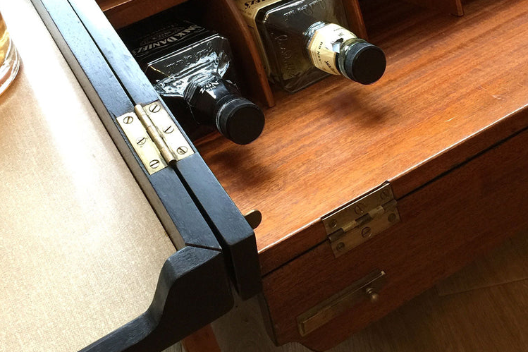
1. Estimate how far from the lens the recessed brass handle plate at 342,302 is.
76.3 cm.
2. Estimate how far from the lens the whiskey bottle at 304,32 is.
85.1 cm.
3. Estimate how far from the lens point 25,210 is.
62.4 cm.
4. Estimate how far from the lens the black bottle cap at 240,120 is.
73.7 cm.
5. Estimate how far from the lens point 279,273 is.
71.8 cm.
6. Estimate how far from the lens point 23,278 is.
59.3 cm.
